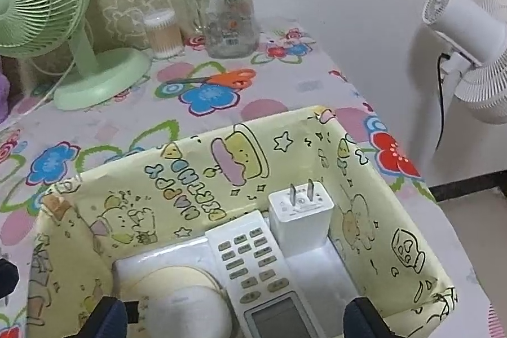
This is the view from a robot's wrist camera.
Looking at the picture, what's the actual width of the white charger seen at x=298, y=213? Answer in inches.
1.8 inches
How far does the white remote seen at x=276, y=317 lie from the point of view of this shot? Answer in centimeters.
20.0 centimeters
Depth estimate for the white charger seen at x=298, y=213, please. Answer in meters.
0.220 meters
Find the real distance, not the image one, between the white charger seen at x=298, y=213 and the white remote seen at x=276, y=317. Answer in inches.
2.7 inches
